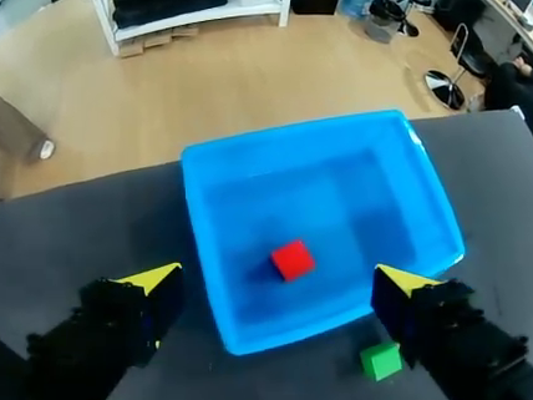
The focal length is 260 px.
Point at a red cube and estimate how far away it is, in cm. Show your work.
Position in the image: (290, 261)
Edge pixels: (277, 269), (308, 251)
Apparent size = sqrt((308 - 277)^2 + (269 - 251)^2) = 36 px
True size ≈ 3.1 cm
Distance = focal length * true size / apparent size = 260 * 3.1 / 36 = 22.4 cm
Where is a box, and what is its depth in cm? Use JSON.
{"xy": [365, 197], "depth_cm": 28.2}
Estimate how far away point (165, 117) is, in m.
1.149
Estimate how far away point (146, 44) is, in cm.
130.8
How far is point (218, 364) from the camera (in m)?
0.197
